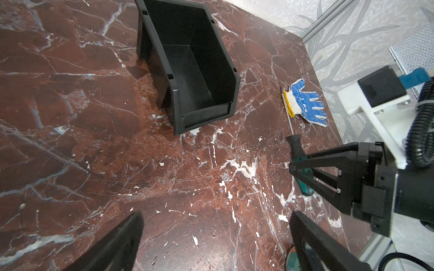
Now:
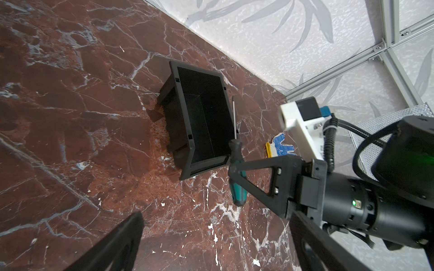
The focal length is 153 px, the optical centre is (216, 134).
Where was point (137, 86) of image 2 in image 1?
[111, 42]
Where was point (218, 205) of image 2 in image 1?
[228, 162]
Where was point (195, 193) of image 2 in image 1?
[199, 151]
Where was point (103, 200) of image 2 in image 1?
[91, 163]
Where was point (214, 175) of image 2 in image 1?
[220, 131]
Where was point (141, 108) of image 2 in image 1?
[119, 65]
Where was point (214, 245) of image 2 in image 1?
[229, 202]
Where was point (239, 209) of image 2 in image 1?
[254, 164]
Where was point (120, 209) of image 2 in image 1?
[112, 171]
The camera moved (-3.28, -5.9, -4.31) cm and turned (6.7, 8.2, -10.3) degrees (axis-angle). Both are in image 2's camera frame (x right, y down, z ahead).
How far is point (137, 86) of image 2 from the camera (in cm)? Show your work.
Same point in image 1: (111, 42)
Lens distortion: small, but non-square pixels can throw off triangulation
Estimated depth ≈ 27.8 cm
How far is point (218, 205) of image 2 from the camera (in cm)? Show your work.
Same point in image 1: (228, 162)
Lens distortion: small, but non-square pixels can throw off triangulation
Estimated depth ≈ 32.0 cm
